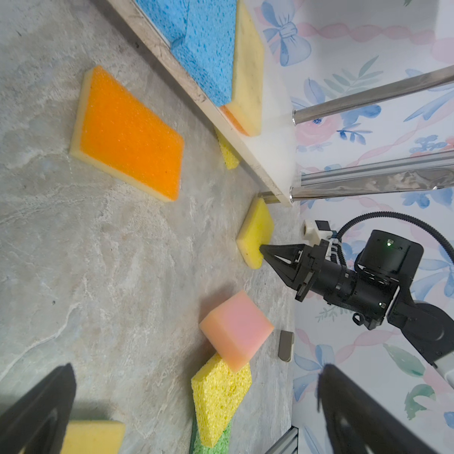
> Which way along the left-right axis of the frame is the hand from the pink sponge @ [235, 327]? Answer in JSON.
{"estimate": "left"}
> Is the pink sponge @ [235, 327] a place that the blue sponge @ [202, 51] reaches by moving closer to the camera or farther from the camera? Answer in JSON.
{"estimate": "farther"}
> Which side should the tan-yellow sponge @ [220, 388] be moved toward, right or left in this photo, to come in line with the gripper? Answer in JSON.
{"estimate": "left"}
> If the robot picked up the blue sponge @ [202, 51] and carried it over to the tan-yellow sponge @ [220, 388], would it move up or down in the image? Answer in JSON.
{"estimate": "down"}
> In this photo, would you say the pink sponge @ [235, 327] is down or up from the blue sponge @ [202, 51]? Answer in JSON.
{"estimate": "down"}
